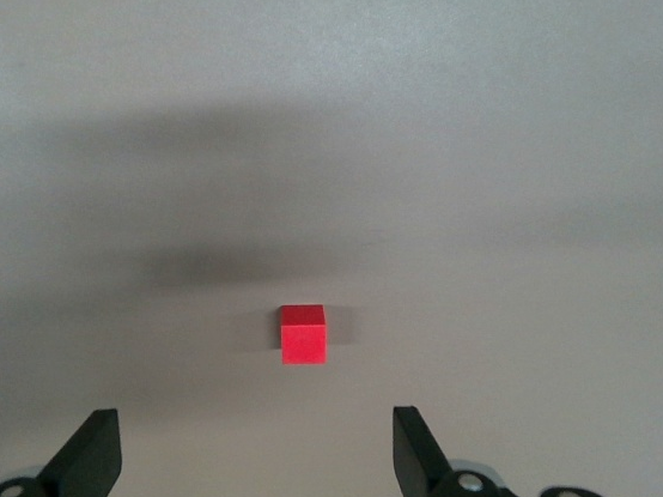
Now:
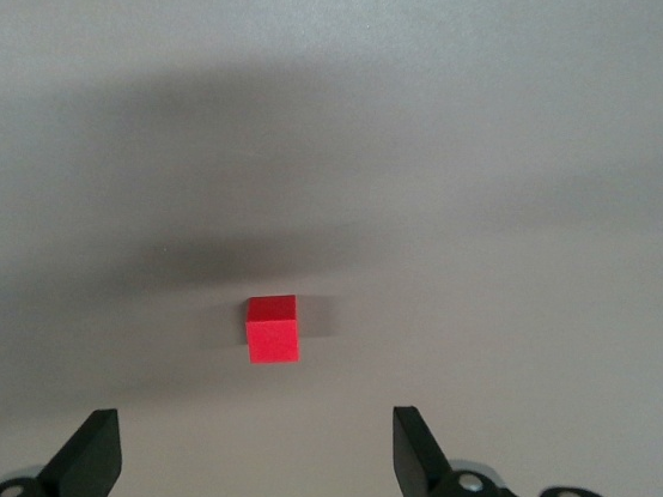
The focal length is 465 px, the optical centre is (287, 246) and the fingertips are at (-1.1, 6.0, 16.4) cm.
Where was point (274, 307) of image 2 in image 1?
[305, 313]
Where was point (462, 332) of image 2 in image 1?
[473, 342]
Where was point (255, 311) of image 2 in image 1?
[287, 317]
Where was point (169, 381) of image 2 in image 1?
[199, 382]
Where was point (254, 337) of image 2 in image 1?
[287, 339]
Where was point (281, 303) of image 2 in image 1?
[311, 311]
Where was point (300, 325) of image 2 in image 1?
[328, 330]
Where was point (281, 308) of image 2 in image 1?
[311, 315]
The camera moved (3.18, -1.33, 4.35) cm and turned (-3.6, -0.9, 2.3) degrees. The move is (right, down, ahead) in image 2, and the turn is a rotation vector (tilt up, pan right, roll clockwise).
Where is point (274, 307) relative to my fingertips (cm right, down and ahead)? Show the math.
Same point in image 1: (305, 313)
Lens distortion: small
Without the rotation = (305, 313) rotated by (3.6, 0.9, -2.3) degrees = (314, 283)
Disparity in x = 314 - 274 = 40 px
Pixels from centre = 314 - 287 = 27 px
Depth = (focal length · move right - pixels from centre · move ahead) / disparity = (465 · 3.18 - 27 · 4.35) / 40 = (1478.7 - 117.45) / 40 = 1361.25 / 40 = 34.0 cm
Right of the camera = (x - centre x) · depth / focal length = (274 - 287) · 34.0 / 465 = -1.0 cm
Down from the camera = (y - centre y) · depth / focal length = (307 - 246) · 34.0 / 465 = 4.5 cm
Offset = (right, down, depth) - fingertips = (-1.0, 4.5, 34.0) - (-1.1, 6.0, 16.4) = (0.1, -1.5, 17.6) cm
Between the fingers? no
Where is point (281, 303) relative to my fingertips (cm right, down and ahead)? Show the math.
Same point in image 1: (311, 311)
Lens distortion: small
Without the rotation = (311, 311) rotated by (3.6, 0.9, -2.3) degrees = (320, 280)
Disparity in x = 320 - 281 = 39 px
Pixels from centre = 320 - 287 = 33 px
Depth = (focal length · move right - pixels from centre · move ahead) / disparity = (465 · 3.18 - 33 · 4.35) / 39 = (1478.7 - 143.55) / 39 = 1335.15 / 39 = 34.2 cm
Right of the camera = (x - centre x) · depth / focal length = (281 - 287) · 34.2 / 465 = -0.4 cm
Down from the camera = (y - centre y) · depth / focal length = (303 - 246) · 34.2 / 465 = 4.2 cm
Offset = (right, down, depth) - fingertips = (-0.4, 4.2, 34.2) - (-1.1, 6.0, 16.4) = (0.7, -1.8, 17.8) cm
Between the fingers? no
